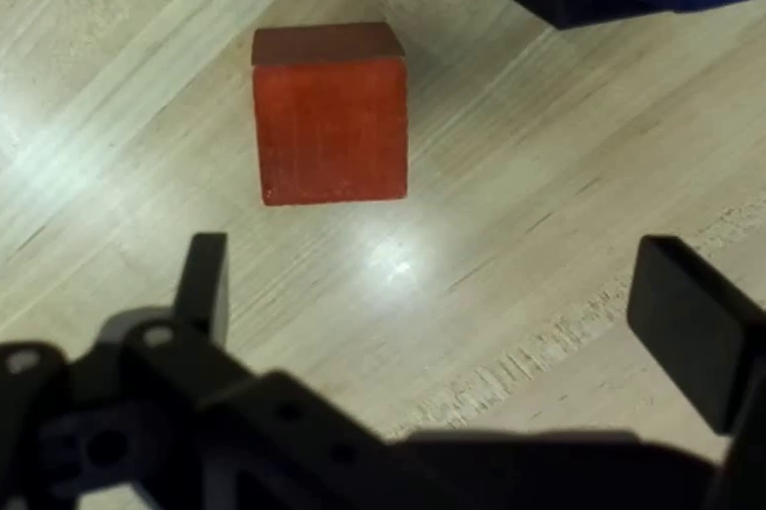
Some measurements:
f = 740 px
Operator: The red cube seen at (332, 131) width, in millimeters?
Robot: 49 millimeters
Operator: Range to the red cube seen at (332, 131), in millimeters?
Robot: 240 millimeters
